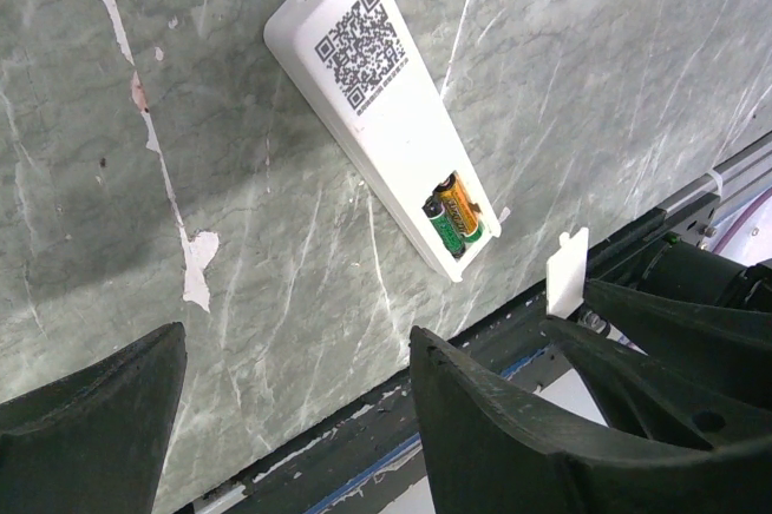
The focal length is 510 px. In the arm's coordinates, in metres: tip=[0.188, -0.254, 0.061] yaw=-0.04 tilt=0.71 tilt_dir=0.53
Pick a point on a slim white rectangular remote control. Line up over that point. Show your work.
Slim white rectangular remote control: pixel (340, 43)
Going straight down, the gripper lands at: (216, 265)
Error right in the picture ≈ 0.034 m
Error up in the picture ≈ 0.074 m
Picture right, in the arm's axes = (cos(yaw), sin(yaw)) = (cos(-0.04), sin(-0.04)) = (0.999, -0.040)
Picture up, in the arm's axes = (-sin(yaw), cos(yaw)) = (0.040, 0.999)
Move = error right * picture right + error up * picture up = 0.034 * (0.999, -0.040) + 0.074 * (0.040, 0.999) = (0.037, 0.073) m
New position = tip + move = (0.188, -0.254) + (0.037, 0.073) = (0.225, -0.181) m
Length of the move = sqrt(0.037^2 + 0.073^2) = 0.082 m
Lined up before moving (within 0.02 m)? 0.082 >= 0.02, so no
